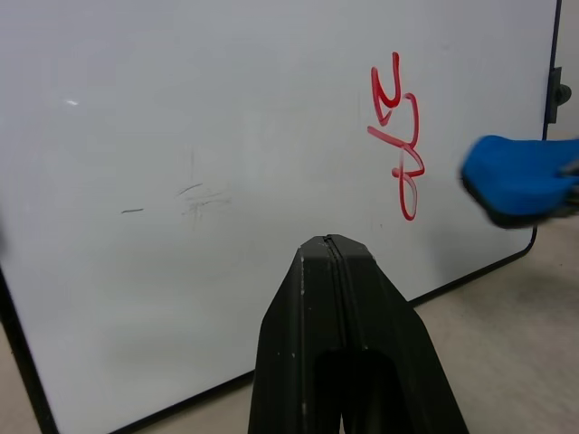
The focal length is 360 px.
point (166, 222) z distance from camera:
5.3 in
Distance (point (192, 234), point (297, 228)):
1.8 in
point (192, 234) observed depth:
5.5 in
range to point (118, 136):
4.7 in
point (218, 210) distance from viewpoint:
5.6 in
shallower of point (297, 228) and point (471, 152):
point (471, 152)
